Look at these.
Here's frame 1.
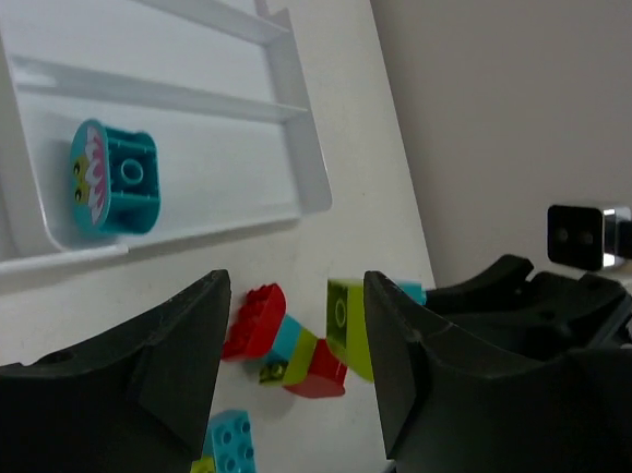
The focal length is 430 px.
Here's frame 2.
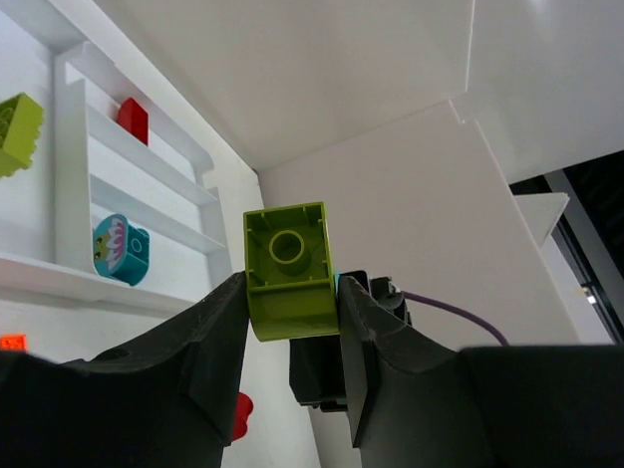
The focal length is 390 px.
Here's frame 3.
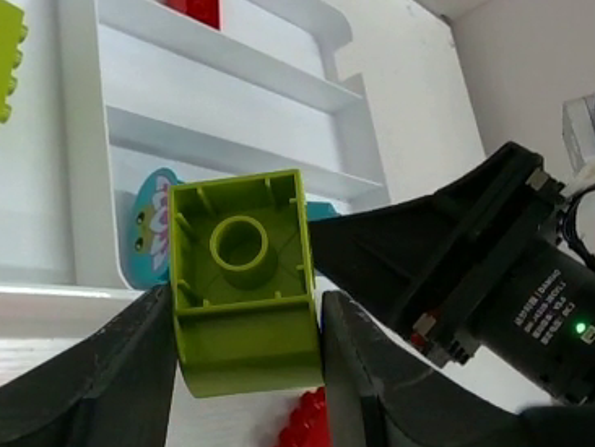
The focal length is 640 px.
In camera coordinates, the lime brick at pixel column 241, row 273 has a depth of 14.3 cm.
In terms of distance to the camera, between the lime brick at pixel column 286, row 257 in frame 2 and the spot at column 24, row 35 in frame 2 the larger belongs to the spot at column 24, row 35 in frame 2.
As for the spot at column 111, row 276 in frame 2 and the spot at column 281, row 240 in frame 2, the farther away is the spot at column 111, row 276 in frame 2.
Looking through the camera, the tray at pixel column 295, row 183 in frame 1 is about 42.6 cm away.
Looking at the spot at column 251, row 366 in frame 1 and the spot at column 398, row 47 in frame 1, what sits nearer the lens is the spot at column 251, row 366 in frame 1.
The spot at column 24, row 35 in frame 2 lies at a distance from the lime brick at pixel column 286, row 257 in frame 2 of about 39.4 cm.
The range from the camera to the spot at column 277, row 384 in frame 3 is 14.6 cm.
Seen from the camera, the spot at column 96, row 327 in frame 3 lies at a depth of 31.6 cm.
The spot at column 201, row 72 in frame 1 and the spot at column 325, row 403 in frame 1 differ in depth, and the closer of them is the spot at column 201, row 72 in frame 1.
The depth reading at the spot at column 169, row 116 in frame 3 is 40.1 cm.
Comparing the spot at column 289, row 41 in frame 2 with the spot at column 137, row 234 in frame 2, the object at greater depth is the spot at column 289, row 41 in frame 2.
